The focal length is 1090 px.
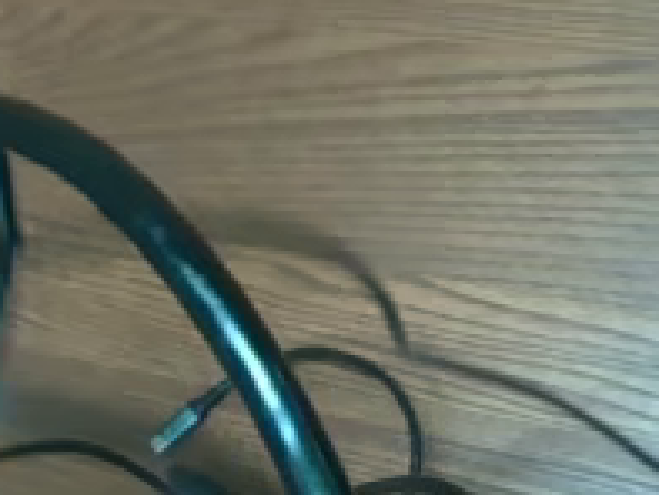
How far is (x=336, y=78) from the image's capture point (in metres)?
0.564

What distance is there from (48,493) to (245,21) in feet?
0.870

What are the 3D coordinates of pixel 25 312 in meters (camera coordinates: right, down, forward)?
(-0.159, 0.036, 0.590)

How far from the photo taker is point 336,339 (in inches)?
20.44

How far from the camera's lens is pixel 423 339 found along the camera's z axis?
0.503m

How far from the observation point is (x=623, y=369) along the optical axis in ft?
1.522

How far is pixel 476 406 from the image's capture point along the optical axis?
1.587 feet

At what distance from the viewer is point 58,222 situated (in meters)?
0.601

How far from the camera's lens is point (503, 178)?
1.683 feet

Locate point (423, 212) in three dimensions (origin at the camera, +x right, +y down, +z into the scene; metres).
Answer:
(0.046, -0.016, 0.523)

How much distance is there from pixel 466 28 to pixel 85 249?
9.02 inches

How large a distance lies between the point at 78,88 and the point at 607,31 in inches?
11.43

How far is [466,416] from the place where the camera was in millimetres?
484

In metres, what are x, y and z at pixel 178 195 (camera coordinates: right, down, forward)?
(-0.076, -0.026, 0.577)

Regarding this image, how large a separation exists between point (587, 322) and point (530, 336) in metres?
0.026

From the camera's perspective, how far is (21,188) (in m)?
0.616

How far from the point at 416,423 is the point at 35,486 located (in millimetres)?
203
